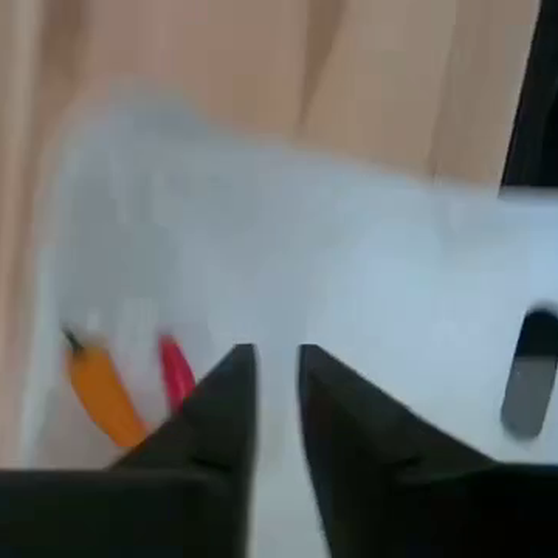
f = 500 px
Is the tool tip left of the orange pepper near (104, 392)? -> no
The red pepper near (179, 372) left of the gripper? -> yes
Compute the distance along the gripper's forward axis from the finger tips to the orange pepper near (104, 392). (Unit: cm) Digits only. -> 7.5
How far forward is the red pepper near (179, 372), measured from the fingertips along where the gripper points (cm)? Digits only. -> 8.4
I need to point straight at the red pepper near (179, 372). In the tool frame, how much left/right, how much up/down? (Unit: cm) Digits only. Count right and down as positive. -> [-3.4, 4.9]
